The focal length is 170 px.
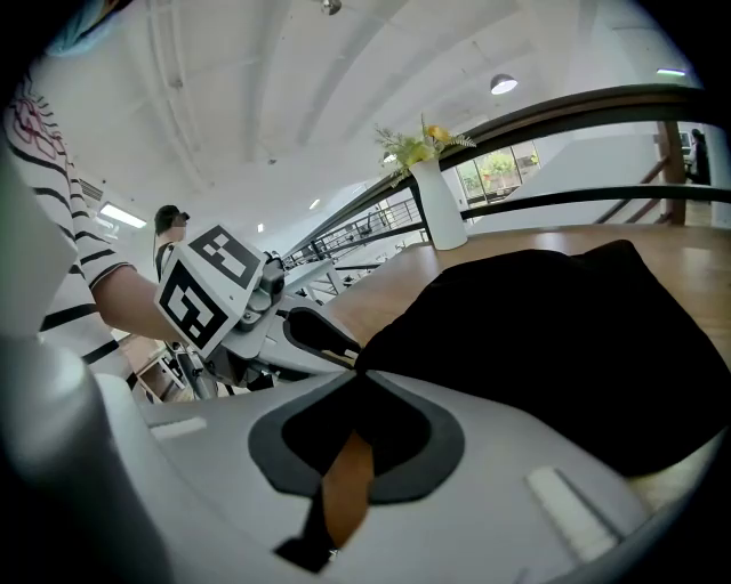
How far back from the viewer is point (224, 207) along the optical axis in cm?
332.8

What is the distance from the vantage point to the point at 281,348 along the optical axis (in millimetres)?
127

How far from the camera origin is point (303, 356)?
0.132 m

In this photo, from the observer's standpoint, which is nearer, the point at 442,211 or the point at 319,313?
the point at 319,313

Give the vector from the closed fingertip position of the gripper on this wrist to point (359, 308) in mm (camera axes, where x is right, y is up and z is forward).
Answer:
(-1, 9, 268)

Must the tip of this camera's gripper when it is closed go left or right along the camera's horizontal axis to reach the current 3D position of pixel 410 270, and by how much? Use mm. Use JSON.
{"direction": "right", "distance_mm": 130}

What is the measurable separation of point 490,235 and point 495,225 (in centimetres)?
11.7

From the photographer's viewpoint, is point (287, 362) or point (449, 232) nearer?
point (287, 362)

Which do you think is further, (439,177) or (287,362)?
(439,177)

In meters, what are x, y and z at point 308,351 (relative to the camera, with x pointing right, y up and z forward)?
(-0.046, -0.055, 0.140)

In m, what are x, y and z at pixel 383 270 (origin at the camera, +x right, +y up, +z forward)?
(0.063, 0.054, 0.532)

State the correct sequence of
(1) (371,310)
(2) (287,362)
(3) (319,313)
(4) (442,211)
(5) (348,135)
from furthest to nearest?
(5) (348,135)
(4) (442,211)
(1) (371,310)
(3) (319,313)
(2) (287,362)

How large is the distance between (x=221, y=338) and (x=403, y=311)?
0.255 metres

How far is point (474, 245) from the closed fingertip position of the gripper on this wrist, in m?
0.440

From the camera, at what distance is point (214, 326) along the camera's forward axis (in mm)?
94

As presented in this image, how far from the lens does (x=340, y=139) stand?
366.7cm

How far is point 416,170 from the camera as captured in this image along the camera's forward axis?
1.270ft

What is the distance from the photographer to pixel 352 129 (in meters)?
3.569

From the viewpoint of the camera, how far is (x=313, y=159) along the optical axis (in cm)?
372.6

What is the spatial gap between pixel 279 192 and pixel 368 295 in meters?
4.804

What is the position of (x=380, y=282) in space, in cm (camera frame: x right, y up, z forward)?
(4.8, 1.6, 45.5)

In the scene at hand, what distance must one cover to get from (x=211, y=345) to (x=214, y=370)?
4.2 cm

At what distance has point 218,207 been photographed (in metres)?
3.239

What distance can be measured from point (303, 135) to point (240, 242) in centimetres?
488.2

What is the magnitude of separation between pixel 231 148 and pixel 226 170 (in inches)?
19.68

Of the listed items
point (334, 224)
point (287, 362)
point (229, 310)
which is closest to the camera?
point (229, 310)
